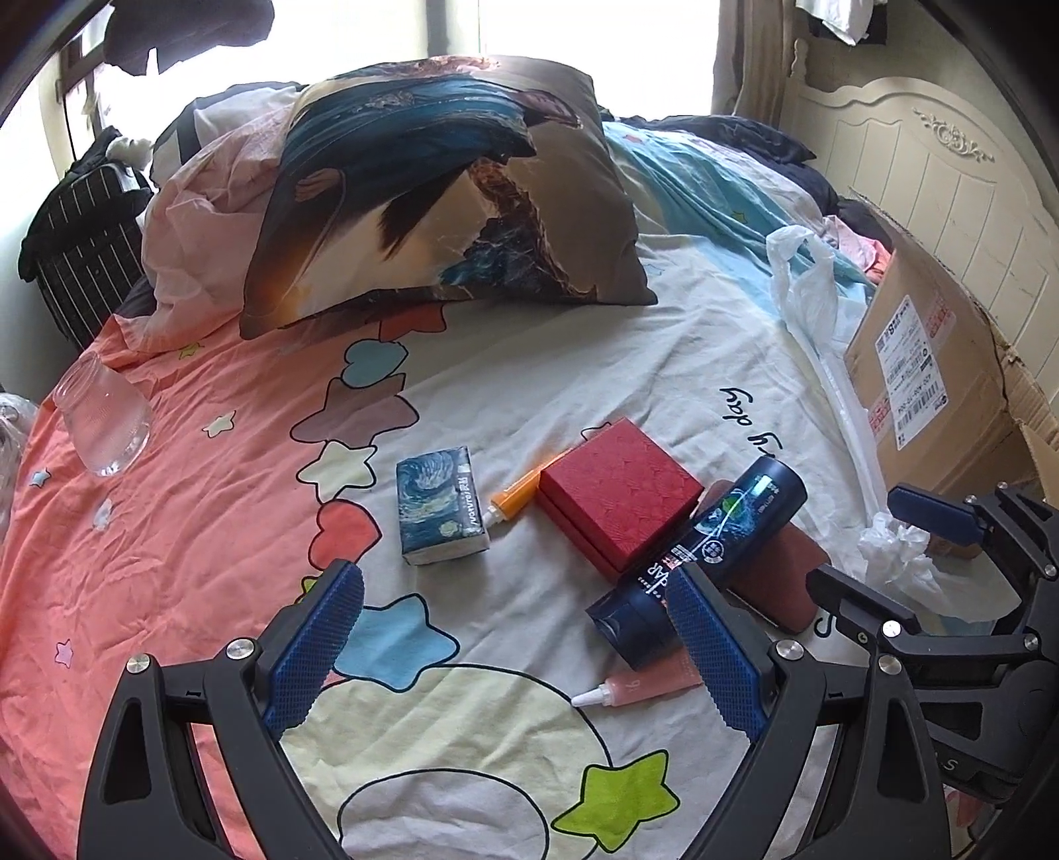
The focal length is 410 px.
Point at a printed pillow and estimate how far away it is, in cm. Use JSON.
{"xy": [439, 177], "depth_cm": 26.2}
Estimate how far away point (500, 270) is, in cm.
32.0
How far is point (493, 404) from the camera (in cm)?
29.1
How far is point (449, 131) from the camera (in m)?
0.256
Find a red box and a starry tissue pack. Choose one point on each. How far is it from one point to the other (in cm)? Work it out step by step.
Red box: at (615, 494), depth ≈ 20.7 cm
Starry tissue pack: at (439, 515), depth ≈ 20.9 cm
Gap across the image ≈ 9.3 cm
Depth gap = 20.9 - 20.7 = 0.2 cm
Total distance = sqrt(gap across the image^2 + depth gap^2) = sqrt(9.3^2 + 0.2^2) = 9.3 cm
